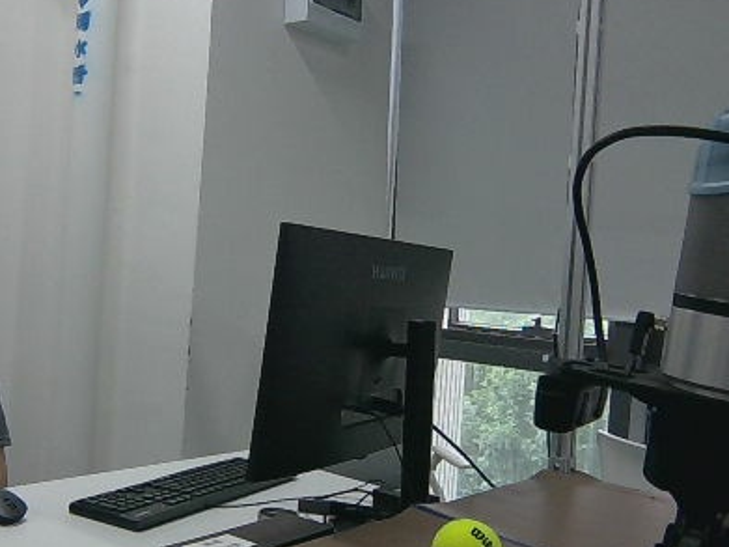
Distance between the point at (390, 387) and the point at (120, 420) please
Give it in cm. 142.9
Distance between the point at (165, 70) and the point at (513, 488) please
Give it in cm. 168.7
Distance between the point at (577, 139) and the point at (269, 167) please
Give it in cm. 137.2
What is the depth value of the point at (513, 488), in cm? 124.9
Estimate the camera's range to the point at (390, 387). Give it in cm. 130.0
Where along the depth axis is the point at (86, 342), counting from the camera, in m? 2.500
